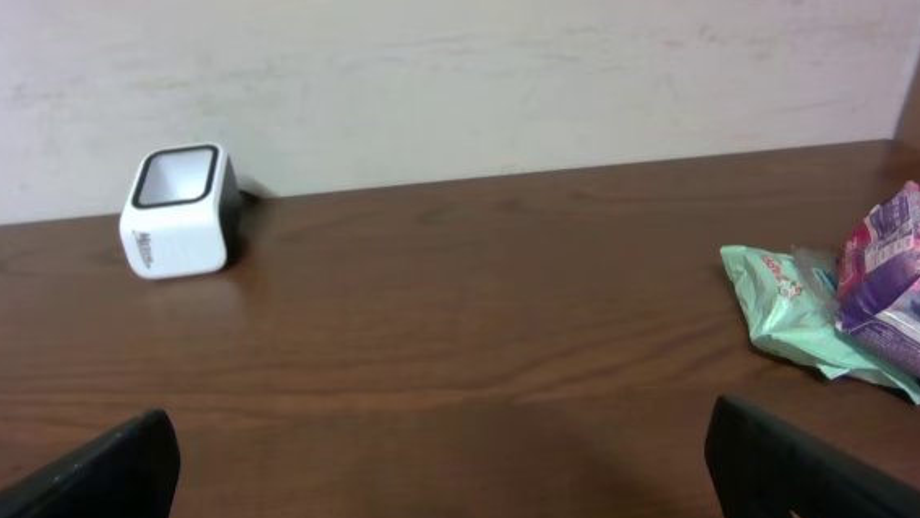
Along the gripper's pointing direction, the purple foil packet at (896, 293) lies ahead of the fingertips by 173 mm.
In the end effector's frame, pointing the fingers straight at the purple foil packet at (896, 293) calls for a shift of 244 mm right and 58 mm down.
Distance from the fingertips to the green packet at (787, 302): 324 mm.
